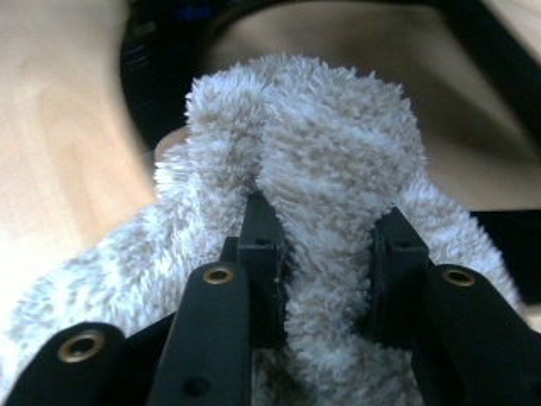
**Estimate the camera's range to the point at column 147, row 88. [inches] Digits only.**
7.3

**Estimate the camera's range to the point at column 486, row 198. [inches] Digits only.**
6.4

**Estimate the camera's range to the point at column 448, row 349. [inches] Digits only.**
2.2

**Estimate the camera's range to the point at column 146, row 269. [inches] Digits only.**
3.8

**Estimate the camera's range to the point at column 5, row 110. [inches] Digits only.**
6.6

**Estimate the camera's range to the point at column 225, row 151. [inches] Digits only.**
3.8

